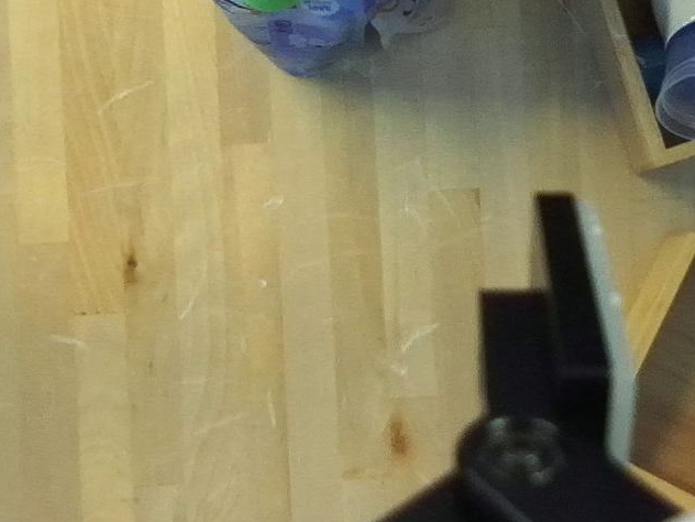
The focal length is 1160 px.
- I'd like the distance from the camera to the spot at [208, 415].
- Its depth is about 643 mm.
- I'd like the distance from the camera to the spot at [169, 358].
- Its depth is about 644 mm.
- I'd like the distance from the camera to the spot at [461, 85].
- Its depth is about 633 mm.
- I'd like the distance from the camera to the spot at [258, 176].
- Its depth is about 641 mm.
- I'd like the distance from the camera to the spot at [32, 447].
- Its depth is about 649 mm.
